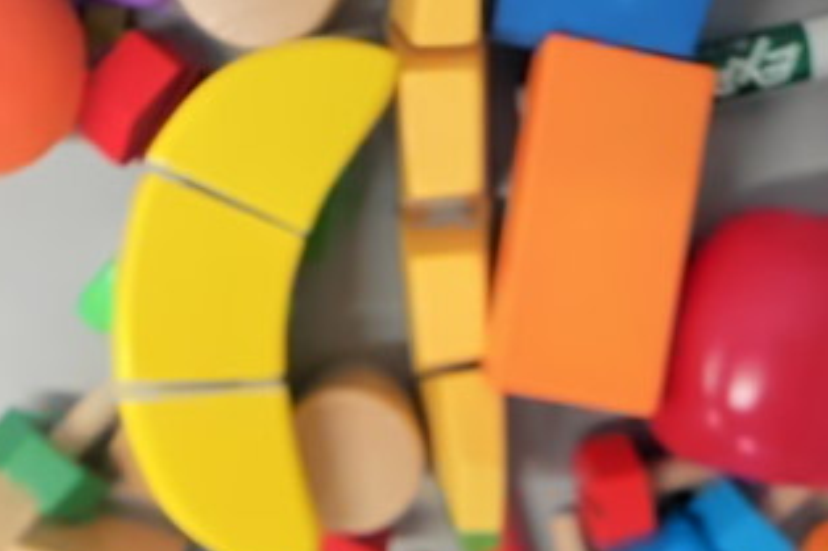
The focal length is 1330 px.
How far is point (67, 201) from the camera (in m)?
0.394
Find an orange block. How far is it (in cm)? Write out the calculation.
Position in the image: (615, 117)
Edge pixels: (568, 401), (628, 51)
Size in pixels = sqrt((628 - 568)^2 + (401 - 51)^2) = 355 px
Actual size: about 9.0 cm
Distance from the camera = focal length * actual size / size in pixels = 1330 * 9.0 / 355 = 33.7 cm
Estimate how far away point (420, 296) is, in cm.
35.7
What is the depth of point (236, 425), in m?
0.340
